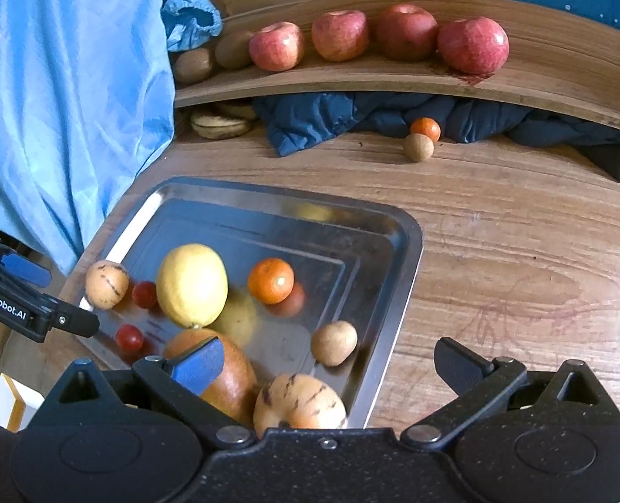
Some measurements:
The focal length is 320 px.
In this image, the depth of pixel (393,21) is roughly 25.1 cm.
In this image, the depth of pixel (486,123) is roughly 26.7 cm.
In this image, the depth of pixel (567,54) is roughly 22.6 cm.
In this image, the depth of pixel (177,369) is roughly 9.0 cm.
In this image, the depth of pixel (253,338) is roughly 22.5 cm.
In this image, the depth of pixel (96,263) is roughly 26.2 cm.
